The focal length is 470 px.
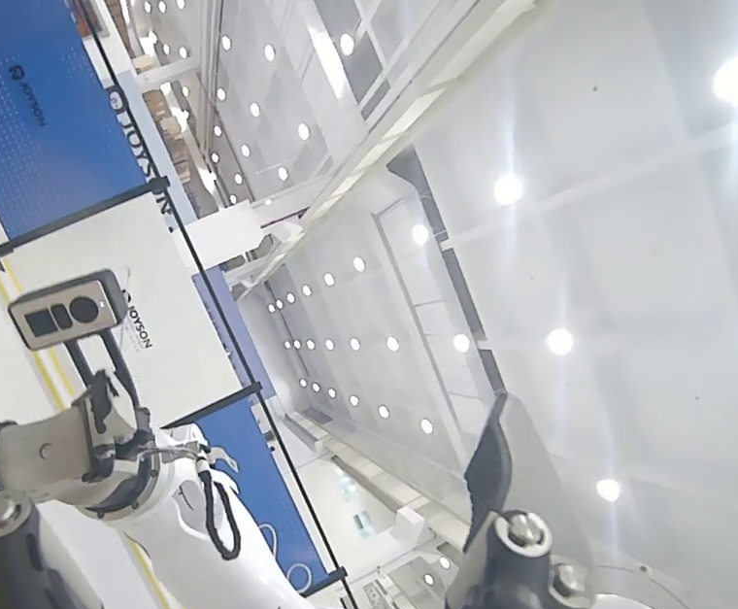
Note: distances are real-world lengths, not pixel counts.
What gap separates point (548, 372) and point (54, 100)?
4910mm

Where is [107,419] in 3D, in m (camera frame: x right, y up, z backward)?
(-0.116, -0.050, -0.186)

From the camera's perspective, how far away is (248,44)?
575.7cm

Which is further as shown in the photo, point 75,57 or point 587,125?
point 587,125

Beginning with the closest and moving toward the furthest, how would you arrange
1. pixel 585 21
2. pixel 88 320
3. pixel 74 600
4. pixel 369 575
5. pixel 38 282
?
pixel 74 600 < pixel 88 320 < pixel 38 282 < pixel 585 21 < pixel 369 575

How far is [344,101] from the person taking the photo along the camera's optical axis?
5245 mm

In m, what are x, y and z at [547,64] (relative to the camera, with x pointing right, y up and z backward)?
(1.429, 1.942, -4.407)

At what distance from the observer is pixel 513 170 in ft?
16.218

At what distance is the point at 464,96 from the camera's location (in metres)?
5.071

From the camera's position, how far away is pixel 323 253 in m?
7.152

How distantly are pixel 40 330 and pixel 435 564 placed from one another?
22.365 feet

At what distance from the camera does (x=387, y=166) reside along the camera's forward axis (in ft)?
19.715

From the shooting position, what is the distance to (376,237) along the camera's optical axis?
6279 mm

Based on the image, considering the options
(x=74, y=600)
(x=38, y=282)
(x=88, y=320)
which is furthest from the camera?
(x=38, y=282)

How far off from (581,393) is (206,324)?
3911mm

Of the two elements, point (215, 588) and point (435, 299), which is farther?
point (435, 299)

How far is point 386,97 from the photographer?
511.1 cm

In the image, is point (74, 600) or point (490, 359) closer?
point (74, 600)

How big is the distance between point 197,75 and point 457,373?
5018 mm

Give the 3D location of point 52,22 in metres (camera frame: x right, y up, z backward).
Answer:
(-1.782, 1.641, -2.545)

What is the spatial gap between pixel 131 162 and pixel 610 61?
3.603 metres

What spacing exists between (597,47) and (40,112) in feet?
13.070

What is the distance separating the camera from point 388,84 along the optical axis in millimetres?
5097
